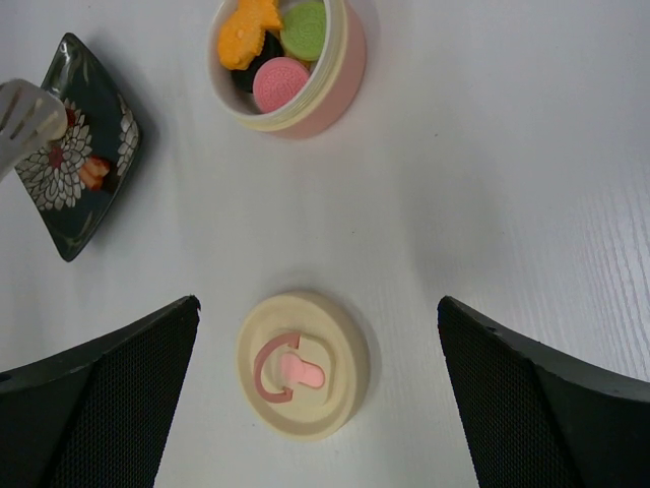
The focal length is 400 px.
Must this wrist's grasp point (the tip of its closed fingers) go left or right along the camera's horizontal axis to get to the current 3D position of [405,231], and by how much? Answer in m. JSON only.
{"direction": "right", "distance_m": 0.061}

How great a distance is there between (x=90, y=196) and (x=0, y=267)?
0.26 m

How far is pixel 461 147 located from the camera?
264 mm

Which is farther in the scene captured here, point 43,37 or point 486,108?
point 43,37

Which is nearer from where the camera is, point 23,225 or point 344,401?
point 344,401

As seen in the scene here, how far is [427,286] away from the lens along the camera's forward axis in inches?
10.93

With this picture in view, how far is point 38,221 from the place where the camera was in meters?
0.52

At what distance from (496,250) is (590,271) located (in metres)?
0.05

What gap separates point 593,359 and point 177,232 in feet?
1.16

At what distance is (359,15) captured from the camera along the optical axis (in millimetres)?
297

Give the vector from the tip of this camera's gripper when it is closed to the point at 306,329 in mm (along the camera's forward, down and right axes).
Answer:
(160, 44, -11)

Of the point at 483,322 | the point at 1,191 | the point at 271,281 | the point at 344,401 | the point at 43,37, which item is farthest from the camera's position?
the point at 1,191

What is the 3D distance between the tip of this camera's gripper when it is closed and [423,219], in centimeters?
15.3

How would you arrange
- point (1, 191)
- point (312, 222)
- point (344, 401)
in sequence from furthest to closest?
point (1, 191)
point (312, 222)
point (344, 401)

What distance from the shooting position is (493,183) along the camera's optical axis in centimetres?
25.6

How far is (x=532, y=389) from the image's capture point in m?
0.08

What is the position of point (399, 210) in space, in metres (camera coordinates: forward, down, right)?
(0.286, -0.026, 0.053)

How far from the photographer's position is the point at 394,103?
285mm

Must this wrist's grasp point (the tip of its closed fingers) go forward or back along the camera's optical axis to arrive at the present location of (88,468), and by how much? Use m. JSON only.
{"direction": "back", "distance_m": 0.068}

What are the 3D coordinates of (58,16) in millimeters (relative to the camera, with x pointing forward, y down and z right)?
(488, -285, -330)

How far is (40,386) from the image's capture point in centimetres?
6.8

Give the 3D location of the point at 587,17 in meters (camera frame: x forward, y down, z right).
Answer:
(0.229, -0.133, 0.153)

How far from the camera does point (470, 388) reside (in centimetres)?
11.7

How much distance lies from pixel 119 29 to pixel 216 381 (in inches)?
15.36

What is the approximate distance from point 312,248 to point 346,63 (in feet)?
0.45

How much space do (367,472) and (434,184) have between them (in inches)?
8.70

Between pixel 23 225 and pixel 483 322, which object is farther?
pixel 23 225
